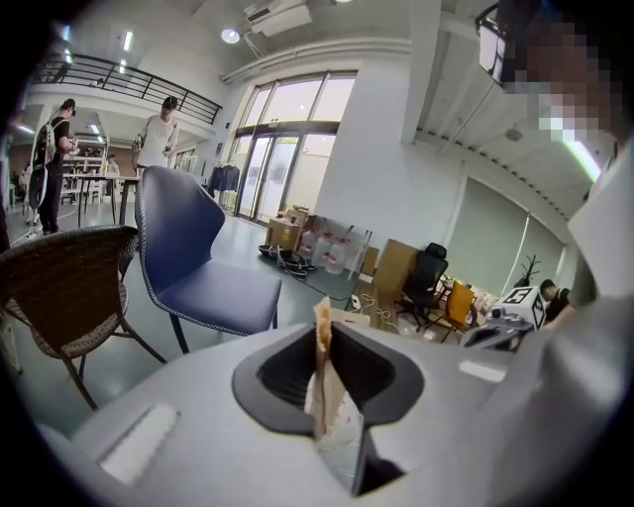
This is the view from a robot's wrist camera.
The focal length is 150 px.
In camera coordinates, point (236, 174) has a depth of 11.2 feet.
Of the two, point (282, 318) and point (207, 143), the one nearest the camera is point (282, 318).
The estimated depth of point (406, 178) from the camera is 6.9 feet.
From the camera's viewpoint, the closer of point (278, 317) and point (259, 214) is point (278, 317).
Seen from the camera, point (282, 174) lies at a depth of 10.5 feet.
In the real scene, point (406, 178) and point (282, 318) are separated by 8.6 feet, point to point.
